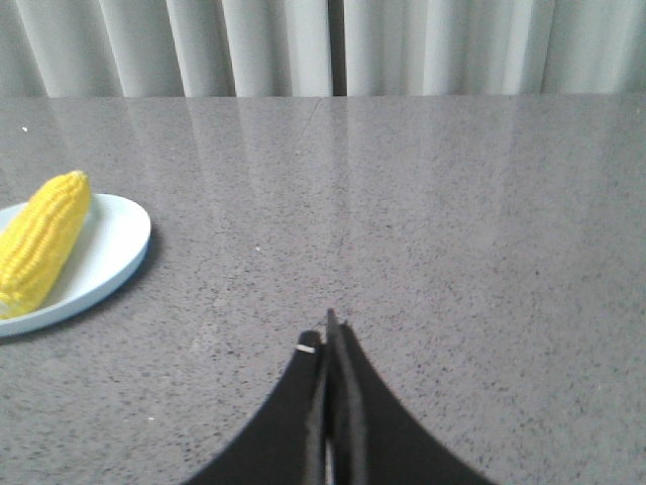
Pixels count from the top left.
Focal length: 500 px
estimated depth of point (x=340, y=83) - 771 mm.
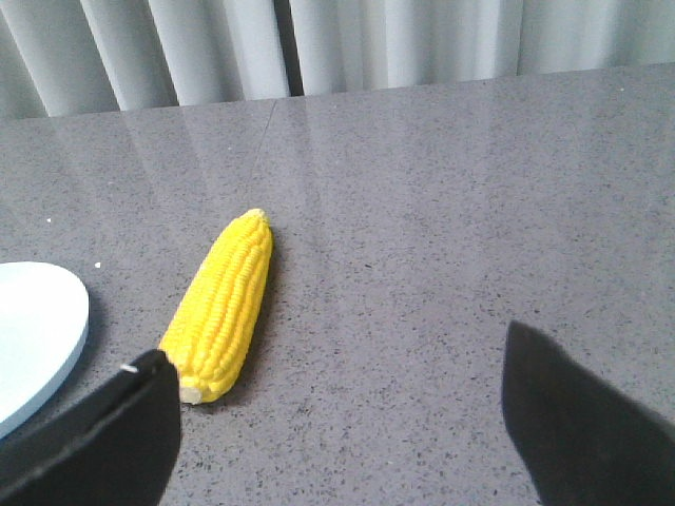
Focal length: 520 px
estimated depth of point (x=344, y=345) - 346 mm.
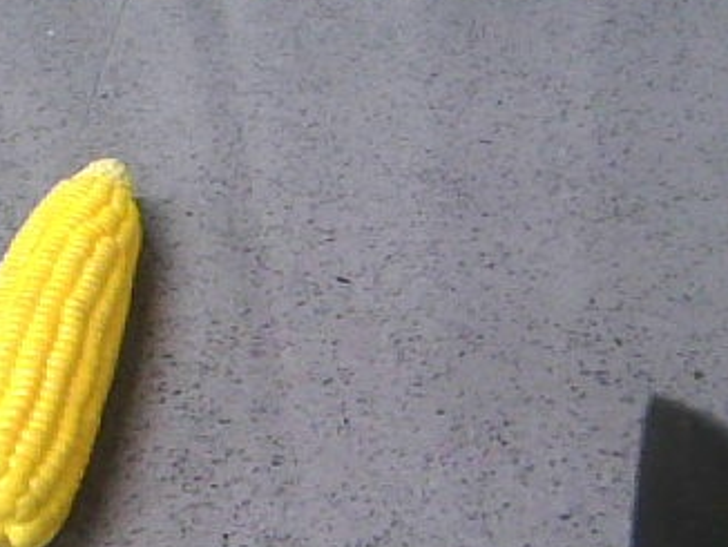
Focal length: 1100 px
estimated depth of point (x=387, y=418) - 356 mm.
